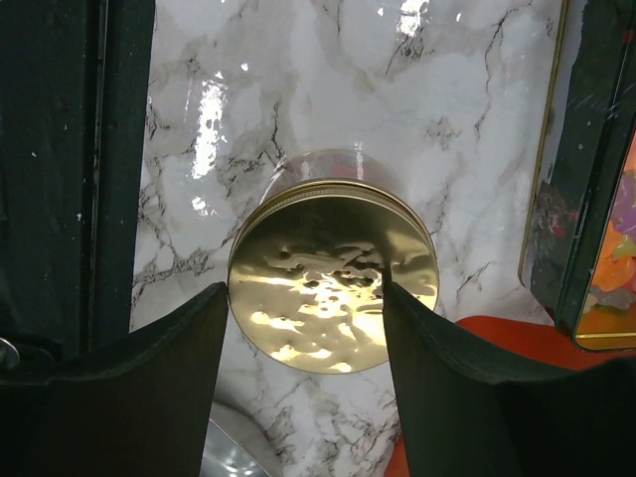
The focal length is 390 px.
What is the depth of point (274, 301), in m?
0.150
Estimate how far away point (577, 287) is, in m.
0.169
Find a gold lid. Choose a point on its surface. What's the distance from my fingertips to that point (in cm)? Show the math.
Where the fingertips would meet: at (304, 292), depth ≈ 14.9 cm
Gold lid: at (310, 253), depth ≈ 14.2 cm
Ahead = object depth − fingertip depth = 14.2 − 14.9 = -0.7 cm
Right of the fingertips ≈ 0.2 cm
Down from the fingertips ≈ -1.5 cm
Total distance = √(ahead² + right² + down²) = √((-0.7)² + 0.2² + (-1.5)²) = 1.7 cm
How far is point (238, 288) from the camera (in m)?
0.149
